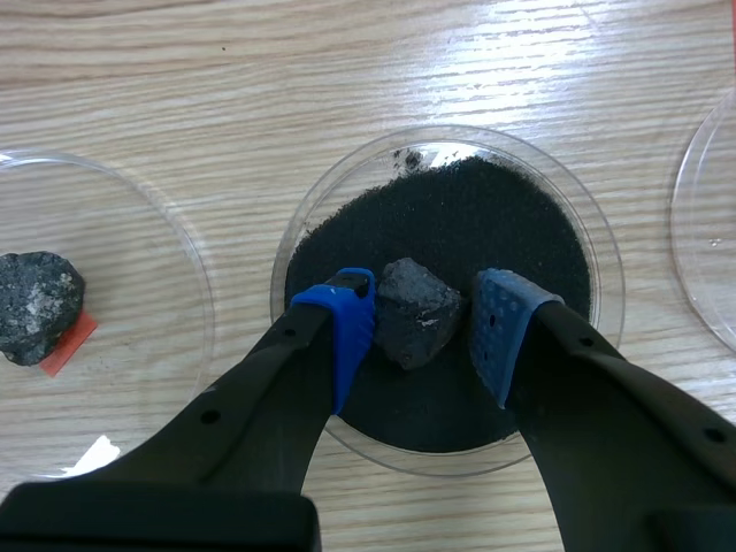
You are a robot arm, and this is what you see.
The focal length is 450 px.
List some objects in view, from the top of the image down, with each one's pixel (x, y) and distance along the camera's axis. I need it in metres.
- clear petri dish: [373, 165]; 0.133 m
- clear petri dish: [703, 212]; 0.133 m
- black powder: [462, 219]; 0.132 m
- clear petri dish: [147, 292]; 0.135 m
- red paper piece: [70, 340]; 0.134 m

